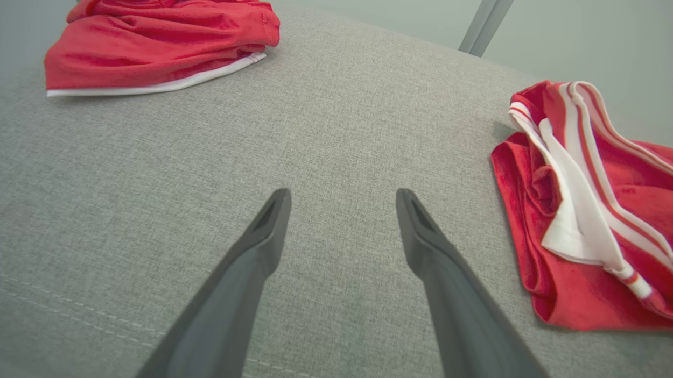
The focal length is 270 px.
Has the jersey located at (583, 223) got more than 11 centimeters of space between it and the camera?
[1] No [2] Yes
Answer: [2] Yes
checking depth order, the spot at pixel (379, 308) or the spot at pixel (527, 194) nearer the camera?
[1] the spot at pixel (527, 194) [2] the spot at pixel (379, 308)
Answer: [2] the spot at pixel (379, 308)
I want to know how far the spot at pixel (509, 270) is from the camera.
[1] 55.4 centimeters [2] 16.2 centimeters [3] 36.8 centimeters [4] 24.4 centimeters
Answer: [2] 16.2 centimeters
